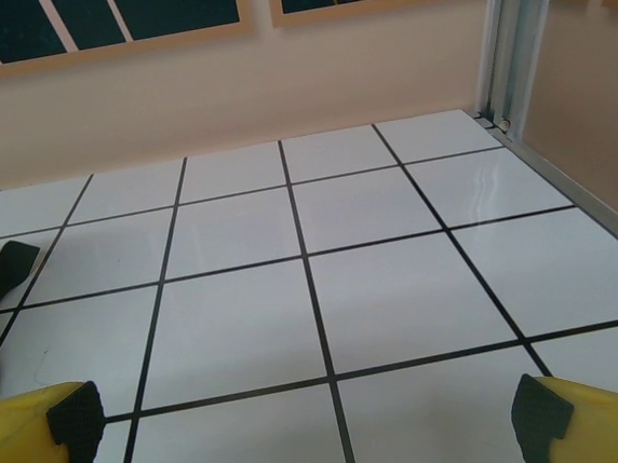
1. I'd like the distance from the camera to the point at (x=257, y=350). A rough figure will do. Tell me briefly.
The point at (x=257, y=350) has a depth from the camera of 23 centimeters.
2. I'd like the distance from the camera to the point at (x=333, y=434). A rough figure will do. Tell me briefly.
The point at (x=333, y=434) has a depth from the camera of 19 centimeters.
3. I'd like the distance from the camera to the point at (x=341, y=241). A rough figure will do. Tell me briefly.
The point at (x=341, y=241) has a depth from the camera of 30 centimeters.
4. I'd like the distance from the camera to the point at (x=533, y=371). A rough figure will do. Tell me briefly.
The point at (x=533, y=371) has a depth from the camera of 20 centimeters.
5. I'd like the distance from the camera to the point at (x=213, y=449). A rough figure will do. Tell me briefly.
The point at (x=213, y=449) has a depth from the camera of 19 centimeters.
